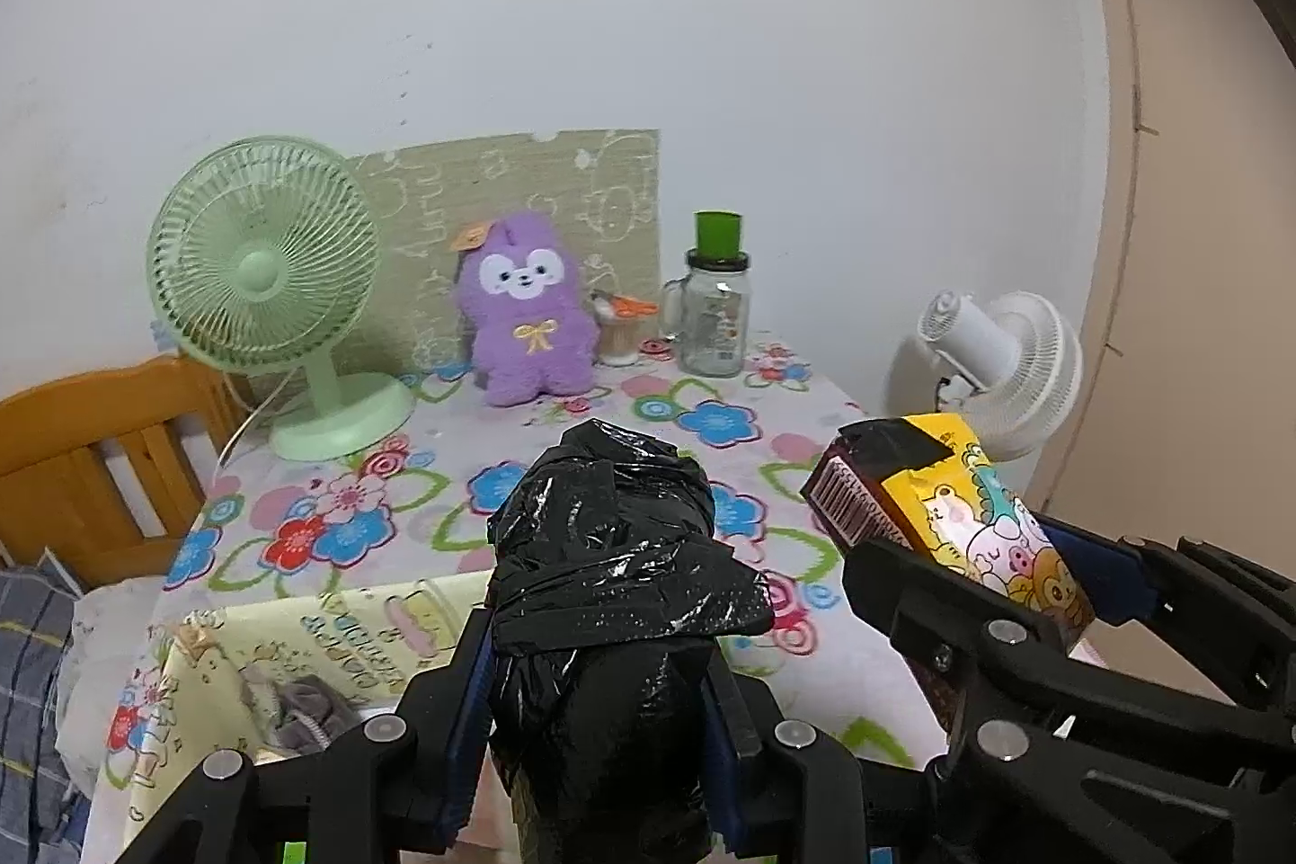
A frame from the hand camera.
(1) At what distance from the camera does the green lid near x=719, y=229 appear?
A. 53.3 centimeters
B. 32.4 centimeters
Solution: A
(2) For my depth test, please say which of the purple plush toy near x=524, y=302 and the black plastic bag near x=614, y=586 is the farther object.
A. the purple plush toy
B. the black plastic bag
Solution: A
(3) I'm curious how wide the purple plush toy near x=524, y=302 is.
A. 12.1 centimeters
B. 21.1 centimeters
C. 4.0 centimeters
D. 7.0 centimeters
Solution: A
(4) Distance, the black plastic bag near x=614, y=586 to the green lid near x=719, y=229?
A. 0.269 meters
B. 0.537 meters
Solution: B
